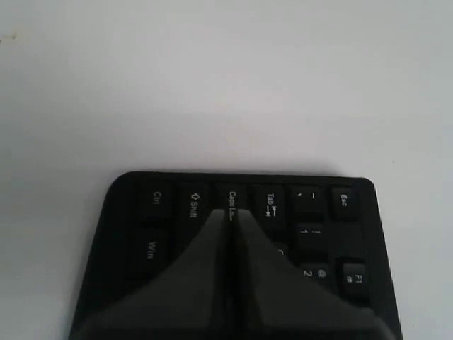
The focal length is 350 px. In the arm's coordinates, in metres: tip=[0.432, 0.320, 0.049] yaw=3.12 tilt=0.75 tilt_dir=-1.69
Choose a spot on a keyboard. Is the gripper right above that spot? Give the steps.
Keyboard: at (320, 221)
Where the gripper would land: (214, 268)
Gap right in the image ≈ 0.050 m
Gap up in the image ≈ 0.021 m
Image right, in the arm's axes = (cos(yaw), sin(yaw)) = (cos(3.12), sin(3.12)) = (-1.000, 0.022)
Image up, in the arm's axes = (-sin(yaw), cos(yaw)) = (-0.022, -1.000)
Move = gap right * image right + gap up * image up = 0.050 * (-1.000, 0.022) + 0.021 * (-0.022, -1.000) = (-0.050, -0.020) m
Goal = tip + move = (0.432, 0.320) + (-0.050, -0.020) = (0.382, 0.300) m
Length of the move = sqrt((-0.050)^2 + (-0.020)^2) = 0.054 m
Lined up (within 0.02 m)? 0.054 >= 0.02, so no
